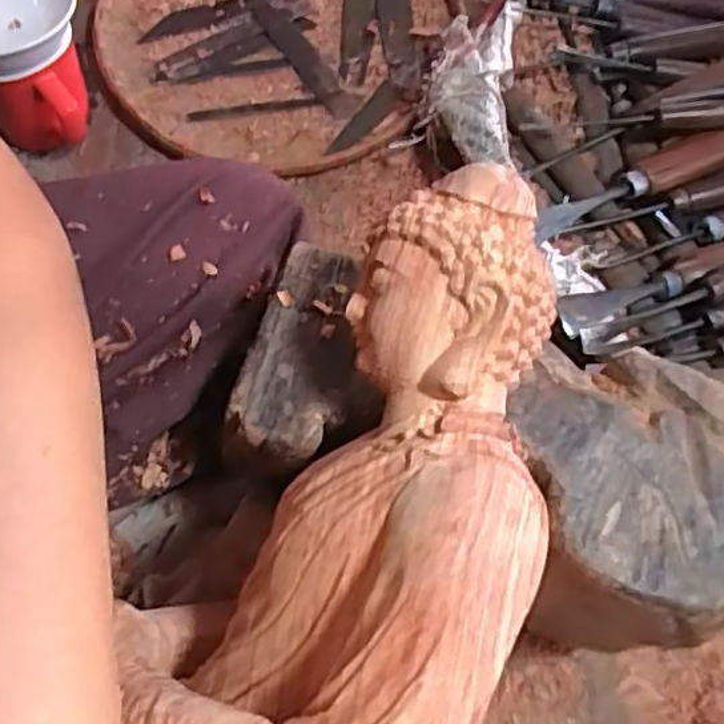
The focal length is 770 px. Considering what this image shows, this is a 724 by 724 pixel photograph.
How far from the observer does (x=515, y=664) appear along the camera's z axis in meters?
0.453

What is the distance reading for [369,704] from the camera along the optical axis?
0.218 metres

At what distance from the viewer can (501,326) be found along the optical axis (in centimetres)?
27.0

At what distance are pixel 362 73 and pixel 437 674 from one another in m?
0.477

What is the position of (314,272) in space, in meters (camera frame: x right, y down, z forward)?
(-0.023, -0.043, 0.346)

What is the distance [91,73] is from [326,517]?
482mm

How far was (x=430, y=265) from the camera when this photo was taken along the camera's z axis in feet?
0.895

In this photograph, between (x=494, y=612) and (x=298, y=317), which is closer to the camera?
(x=494, y=612)

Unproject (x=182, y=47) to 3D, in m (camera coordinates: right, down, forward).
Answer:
(-0.148, -0.260, 0.582)

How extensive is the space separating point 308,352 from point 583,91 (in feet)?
1.003

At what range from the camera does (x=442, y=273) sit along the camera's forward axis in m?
0.272

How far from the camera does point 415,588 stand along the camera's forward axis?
0.743 ft

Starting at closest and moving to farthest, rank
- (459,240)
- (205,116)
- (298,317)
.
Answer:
(459,240) → (298,317) → (205,116)

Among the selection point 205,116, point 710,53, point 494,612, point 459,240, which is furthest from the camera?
point 205,116

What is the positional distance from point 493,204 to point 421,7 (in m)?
0.408

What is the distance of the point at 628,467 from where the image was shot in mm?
318

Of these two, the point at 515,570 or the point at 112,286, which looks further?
the point at 112,286

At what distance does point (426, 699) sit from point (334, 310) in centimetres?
16.5

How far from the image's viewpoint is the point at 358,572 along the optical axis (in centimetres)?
24.7

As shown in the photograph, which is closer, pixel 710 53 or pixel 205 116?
pixel 710 53

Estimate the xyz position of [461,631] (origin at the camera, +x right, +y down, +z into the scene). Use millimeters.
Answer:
(23, 66, 222)

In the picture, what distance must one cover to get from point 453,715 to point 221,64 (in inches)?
19.90

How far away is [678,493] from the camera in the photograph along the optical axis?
31.7cm
